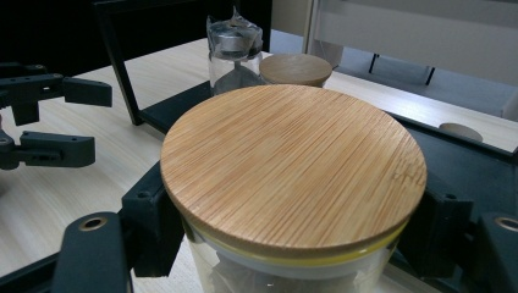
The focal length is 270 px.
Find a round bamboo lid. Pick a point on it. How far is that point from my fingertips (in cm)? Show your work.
Where the fingertips would meet: pixel (279, 167), depth ≈ 11.2 cm
Round bamboo lid: pixel (293, 165), depth ≈ 5.6 cm
Forward = object depth − fingertip depth = 5.6 − 11.2 = -5.6 cm
Right of the fingertips ≈ -0.1 cm
Down from the fingertips ≈ -0.4 cm
Distance = √(forward² + right² + down²) = √((-5.6)² + (-0.1)² + (-0.4)²) = 5.6 cm
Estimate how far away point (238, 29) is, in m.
0.257
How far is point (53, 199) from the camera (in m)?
0.239
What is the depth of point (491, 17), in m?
1.172
